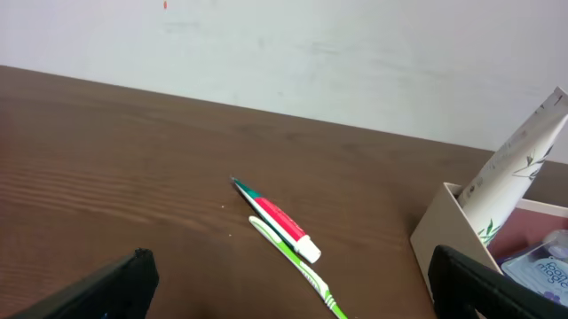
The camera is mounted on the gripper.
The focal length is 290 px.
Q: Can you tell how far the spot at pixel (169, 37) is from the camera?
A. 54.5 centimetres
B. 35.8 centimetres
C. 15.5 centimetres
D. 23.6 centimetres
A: A
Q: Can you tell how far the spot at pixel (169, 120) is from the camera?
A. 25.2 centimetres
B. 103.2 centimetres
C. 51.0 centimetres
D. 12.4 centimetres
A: C
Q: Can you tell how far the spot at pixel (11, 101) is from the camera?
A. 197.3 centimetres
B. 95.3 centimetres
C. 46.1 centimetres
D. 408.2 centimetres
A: C
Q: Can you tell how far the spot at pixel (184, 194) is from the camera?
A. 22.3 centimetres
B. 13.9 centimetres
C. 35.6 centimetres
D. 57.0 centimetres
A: C
